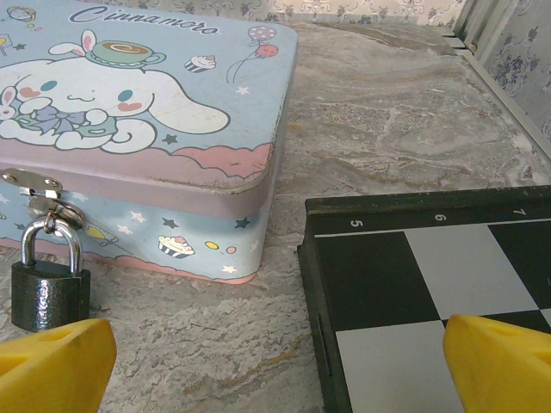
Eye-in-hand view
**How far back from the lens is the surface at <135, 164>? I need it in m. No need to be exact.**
0.12 metres

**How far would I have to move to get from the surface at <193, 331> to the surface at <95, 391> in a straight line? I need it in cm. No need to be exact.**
7 centimetres

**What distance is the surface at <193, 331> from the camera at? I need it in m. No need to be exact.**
0.15 metres

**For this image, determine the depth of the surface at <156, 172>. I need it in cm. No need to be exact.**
12 centimetres

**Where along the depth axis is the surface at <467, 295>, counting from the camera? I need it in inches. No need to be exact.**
5 inches

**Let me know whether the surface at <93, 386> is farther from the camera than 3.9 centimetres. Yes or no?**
Yes

